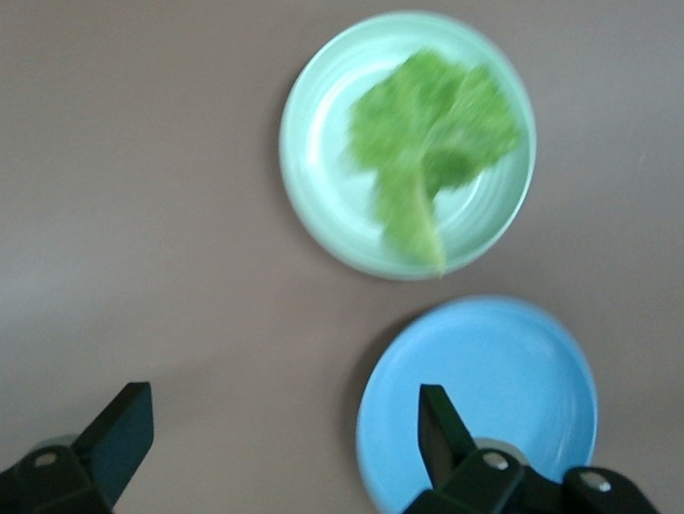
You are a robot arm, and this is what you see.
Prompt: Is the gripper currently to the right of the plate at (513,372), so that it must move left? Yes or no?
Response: No.

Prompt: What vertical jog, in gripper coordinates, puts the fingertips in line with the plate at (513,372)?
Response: Down 7 cm.

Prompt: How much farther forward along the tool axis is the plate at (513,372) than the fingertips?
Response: 20 cm.

